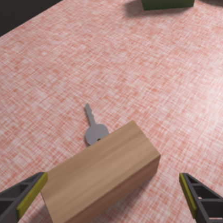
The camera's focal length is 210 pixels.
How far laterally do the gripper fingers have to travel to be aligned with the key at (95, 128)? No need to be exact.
Left by 3 centimeters

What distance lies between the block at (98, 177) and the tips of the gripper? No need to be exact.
Roughly 4 centimeters

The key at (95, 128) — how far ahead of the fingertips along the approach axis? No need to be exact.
Roughly 11 centimeters

